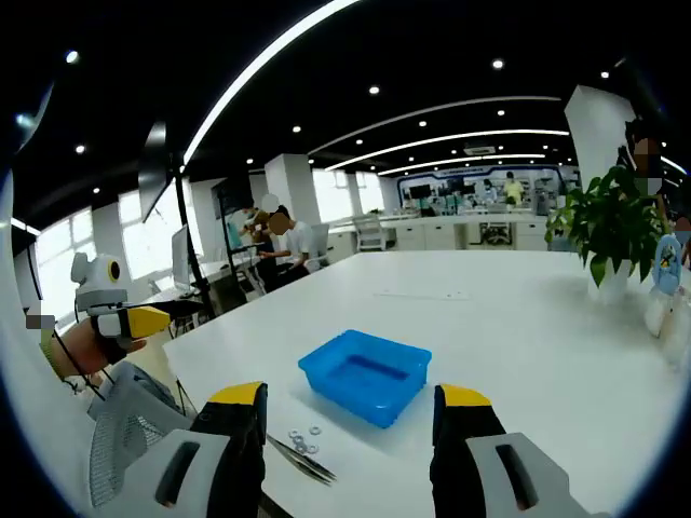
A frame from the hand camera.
camera depth of the blue plastic container at pixel [366, 373]: 0.3 m
the blue plastic container at pixel [366, 373] to the spot at [231, 285] straight line: 2.5 m
extra depth of the spot at [207, 259] over the spot at [231, 285]: 1.4 m
lens-to-spot at [464, 327] distance: 0.4 m
